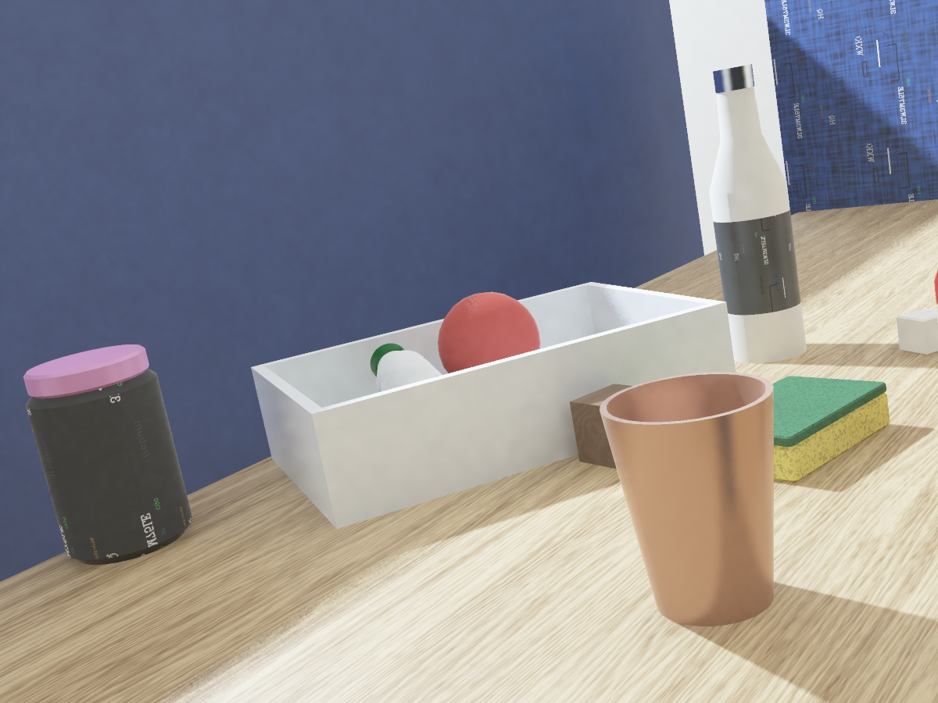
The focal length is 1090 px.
[request] Guess how far pixel (603,451) is from the lens.
Options: 107.5 cm | 69.5 cm | 166.3 cm
[reply] 69.5 cm
[request] Depth estimate for pixel (537,290), please.
Options: 403.7 cm | 145.0 cm | 241.9 cm
[reply] 145.0 cm
[request] Which has more distance from the camera: pixel (905,501) or the cup seen at (699,490)?
Options: pixel (905,501) | the cup seen at (699,490)
[reply] pixel (905,501)
[request] Let me check the distance from the cup seen at (699,490) to the bottle seen at (753,230).
Options: 122.6 cm | 62.2 cm | 44.3 cm | 87.3 cm
[reply] 44.3 cm
[request] If I'm looking through this camera, how far away is the jar seen at (107,454)?
Options: 67.0 cm | 104.5 cm
[reply] 67.0 cm
[request] Which object has the greater depth, the cube seen at (918,332) or pixel (889,223)?
Options: pixel (889,223) | the cube seen at (918,332)
[reply] pixel (889,223)
[request] Estimate how far from the lens the bottle seen at (753,230) is.
Options: 261.5 cm | 84.7 cm | 148.8 cm
[reply] 84.7 cm
